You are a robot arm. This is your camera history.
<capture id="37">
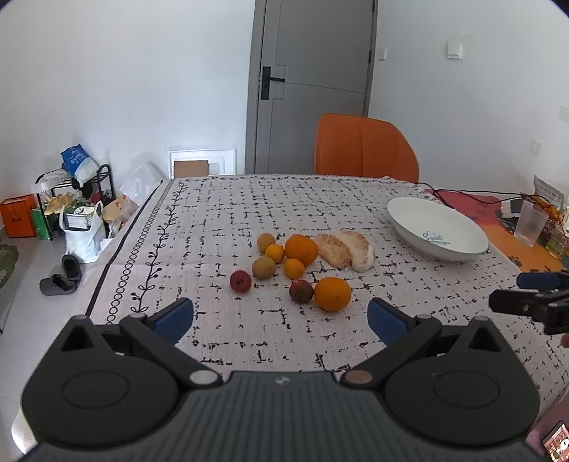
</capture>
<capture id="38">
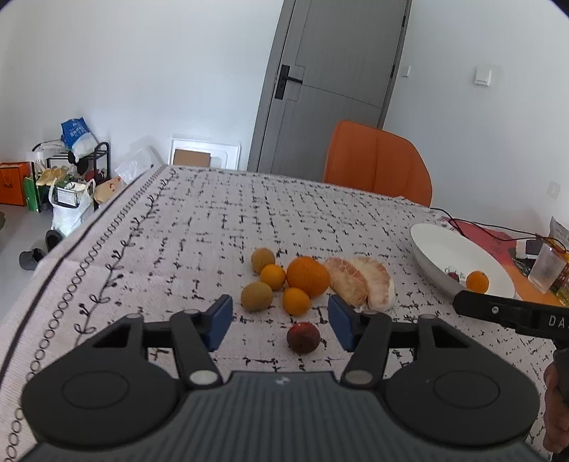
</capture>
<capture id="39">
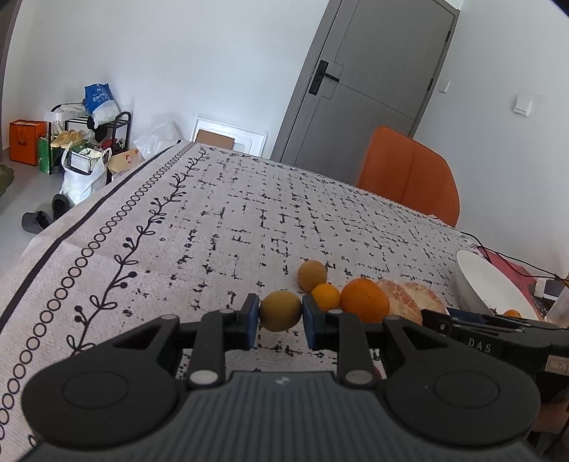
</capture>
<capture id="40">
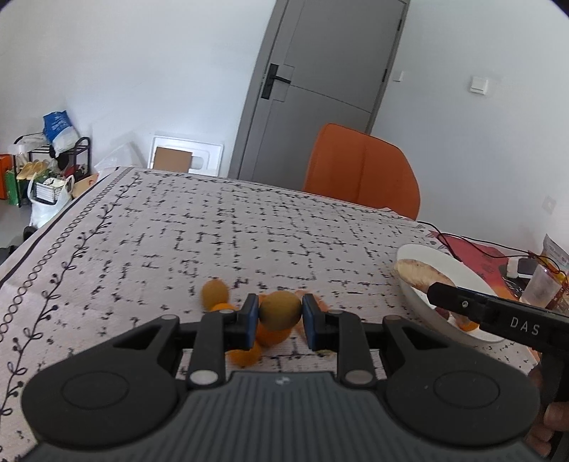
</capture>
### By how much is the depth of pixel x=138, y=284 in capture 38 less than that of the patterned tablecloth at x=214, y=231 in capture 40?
11.0cm

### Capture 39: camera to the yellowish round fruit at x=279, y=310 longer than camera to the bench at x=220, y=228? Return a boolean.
false

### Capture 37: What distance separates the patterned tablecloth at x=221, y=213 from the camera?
about 44.7cm

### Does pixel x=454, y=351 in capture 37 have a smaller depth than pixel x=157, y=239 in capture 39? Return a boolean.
true

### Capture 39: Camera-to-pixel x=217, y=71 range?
about 136.0cm

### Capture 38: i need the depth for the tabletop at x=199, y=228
about 31.7cm

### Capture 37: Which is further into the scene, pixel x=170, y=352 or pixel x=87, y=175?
pixel x=87, y=175

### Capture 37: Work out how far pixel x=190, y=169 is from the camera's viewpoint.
about 169.3cm

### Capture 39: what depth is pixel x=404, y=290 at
about 23.8cm

